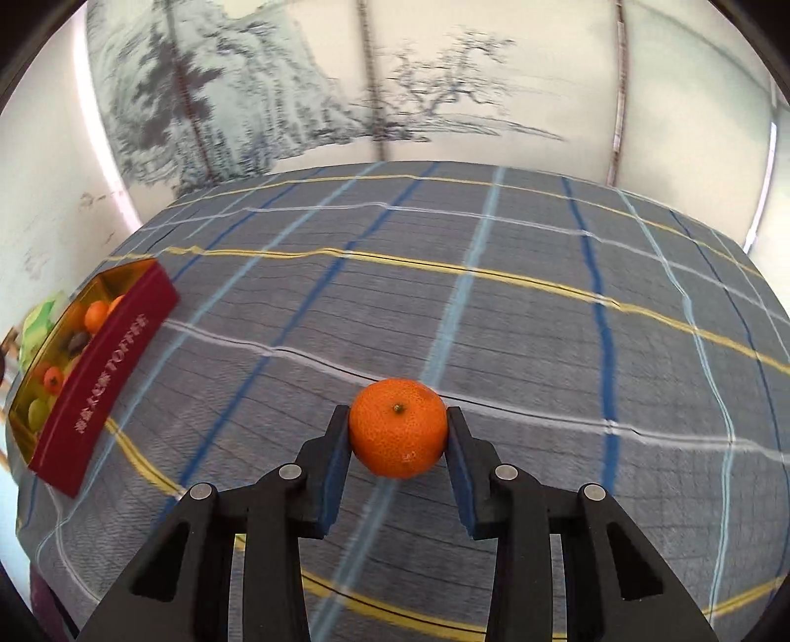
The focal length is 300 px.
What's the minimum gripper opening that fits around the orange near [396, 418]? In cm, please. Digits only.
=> 4
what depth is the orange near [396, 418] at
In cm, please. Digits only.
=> 10
